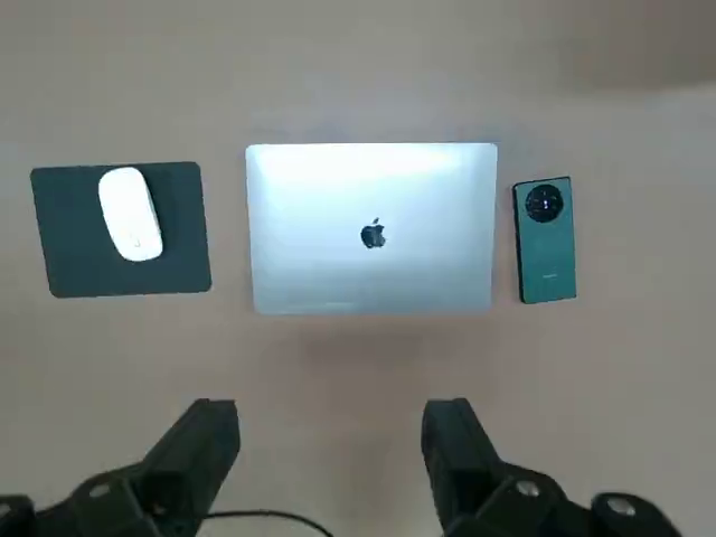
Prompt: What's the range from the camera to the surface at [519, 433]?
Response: 61 centimeters

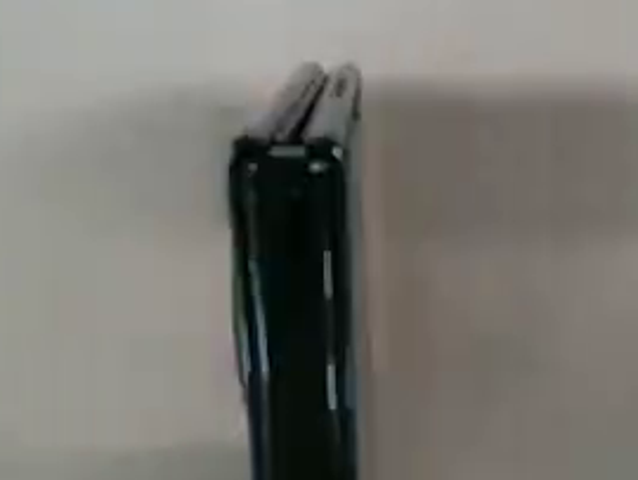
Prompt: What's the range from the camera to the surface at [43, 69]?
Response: 20 centimeters

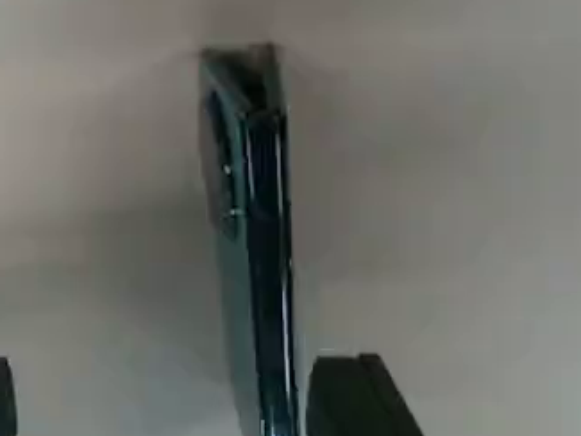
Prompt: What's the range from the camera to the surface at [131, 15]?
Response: 22 centimeters

